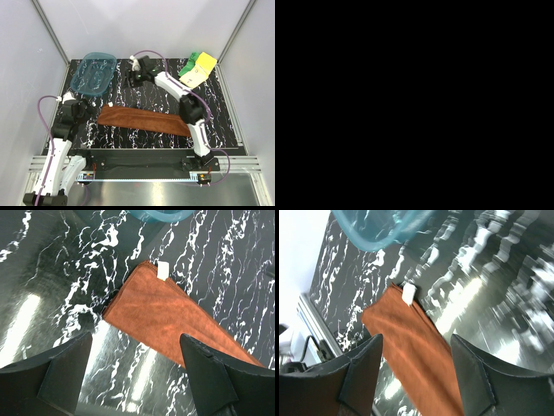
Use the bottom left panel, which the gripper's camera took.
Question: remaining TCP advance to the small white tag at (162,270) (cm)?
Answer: 20.1cm

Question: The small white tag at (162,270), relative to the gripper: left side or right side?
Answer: Right

